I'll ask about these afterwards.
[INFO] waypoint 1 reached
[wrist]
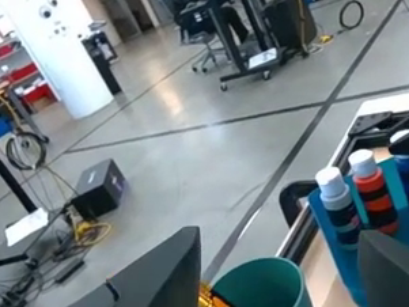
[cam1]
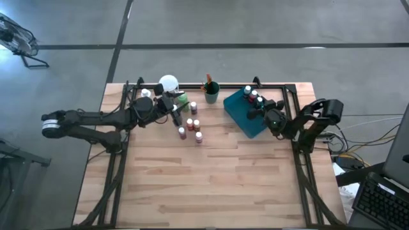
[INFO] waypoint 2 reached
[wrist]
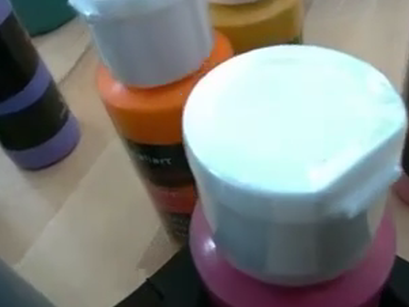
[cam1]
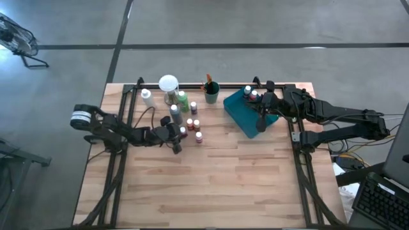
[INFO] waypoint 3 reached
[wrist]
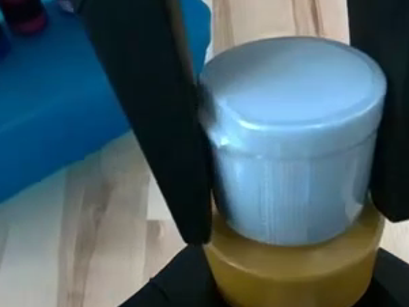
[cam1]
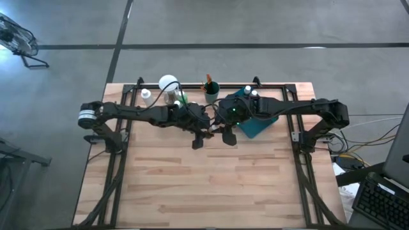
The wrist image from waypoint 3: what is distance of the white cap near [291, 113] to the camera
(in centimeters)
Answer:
5 centimetres
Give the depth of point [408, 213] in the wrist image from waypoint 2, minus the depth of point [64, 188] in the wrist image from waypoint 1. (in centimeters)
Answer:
-369 centimetres
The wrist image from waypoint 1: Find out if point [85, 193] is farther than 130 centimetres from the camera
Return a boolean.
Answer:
true
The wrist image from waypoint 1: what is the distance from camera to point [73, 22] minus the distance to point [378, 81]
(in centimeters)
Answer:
297 centimetres
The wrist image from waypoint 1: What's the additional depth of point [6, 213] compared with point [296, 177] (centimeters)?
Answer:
142 centimetres
